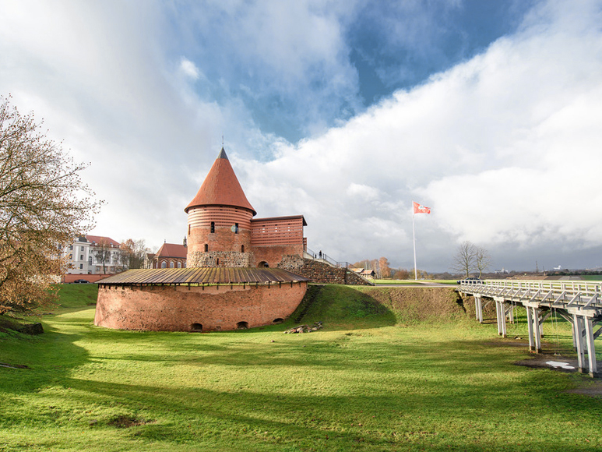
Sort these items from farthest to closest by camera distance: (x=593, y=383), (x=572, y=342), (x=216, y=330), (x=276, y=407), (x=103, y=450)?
(x=216, y=330), (x=572, y=342), (x=593, y=383), (x=276, y=407), (x=103, y=450)

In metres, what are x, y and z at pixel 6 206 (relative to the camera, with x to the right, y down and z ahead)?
(-8.94, -0.57, 10.18)

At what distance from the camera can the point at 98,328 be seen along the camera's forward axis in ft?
65.7

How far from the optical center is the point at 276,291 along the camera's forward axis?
21234mm

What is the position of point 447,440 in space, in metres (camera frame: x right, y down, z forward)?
(2.67, 3.92, 6.19)

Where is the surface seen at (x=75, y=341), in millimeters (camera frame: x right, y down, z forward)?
(-10230, 5249, 15205)

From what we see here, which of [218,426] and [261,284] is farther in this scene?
[261,284]

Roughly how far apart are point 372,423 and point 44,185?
11.6 m

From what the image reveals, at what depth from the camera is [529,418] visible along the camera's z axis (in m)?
7.17

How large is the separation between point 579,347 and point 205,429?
11.4 metres

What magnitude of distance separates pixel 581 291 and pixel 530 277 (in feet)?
109

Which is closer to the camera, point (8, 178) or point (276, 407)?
point (276, 407)

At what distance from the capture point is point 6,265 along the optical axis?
12.4 metres

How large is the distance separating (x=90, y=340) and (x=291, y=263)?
631 inches

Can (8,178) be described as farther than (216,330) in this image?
No

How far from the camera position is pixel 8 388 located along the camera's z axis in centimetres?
763

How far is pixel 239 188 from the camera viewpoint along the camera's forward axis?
28537 mm

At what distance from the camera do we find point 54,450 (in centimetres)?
524

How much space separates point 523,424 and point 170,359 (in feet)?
35.3

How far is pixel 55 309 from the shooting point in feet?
96.4

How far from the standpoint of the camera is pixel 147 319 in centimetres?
1937

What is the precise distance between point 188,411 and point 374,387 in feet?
15.7

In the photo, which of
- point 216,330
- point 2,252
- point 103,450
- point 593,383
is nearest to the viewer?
point 103,450
